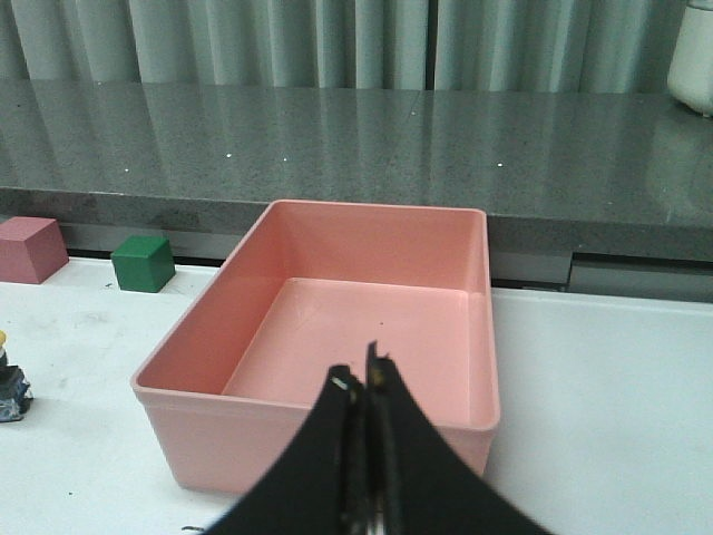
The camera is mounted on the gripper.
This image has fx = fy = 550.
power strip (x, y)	No power strip in view
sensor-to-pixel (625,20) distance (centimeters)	105.9
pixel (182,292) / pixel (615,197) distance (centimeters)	51.5
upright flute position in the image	No upright flute in this image
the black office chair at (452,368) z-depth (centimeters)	Not in view
